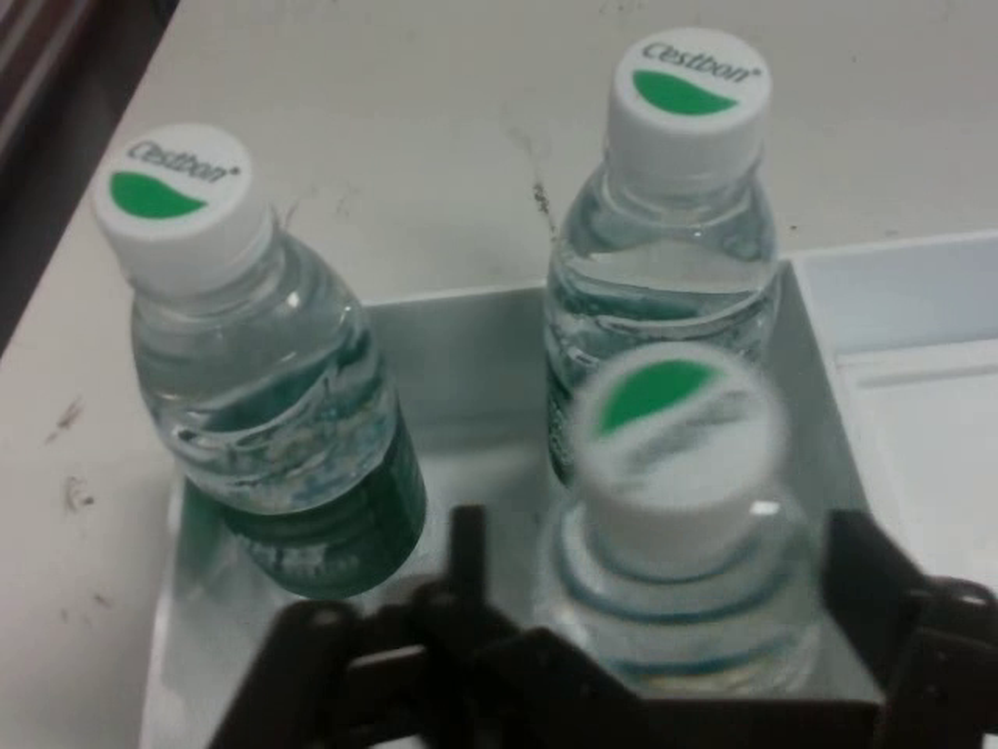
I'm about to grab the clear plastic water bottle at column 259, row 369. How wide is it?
approximately 54 millimeters
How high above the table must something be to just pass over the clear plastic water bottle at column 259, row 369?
approximately 190 millimeters
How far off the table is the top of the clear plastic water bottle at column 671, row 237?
approximately 189 millimeters
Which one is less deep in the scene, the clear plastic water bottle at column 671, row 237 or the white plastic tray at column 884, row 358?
the clear plastic water bottle
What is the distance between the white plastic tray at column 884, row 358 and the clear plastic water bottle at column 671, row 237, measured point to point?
approximately 103 millimeters
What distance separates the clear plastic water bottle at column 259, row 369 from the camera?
approximately 210 millimeters
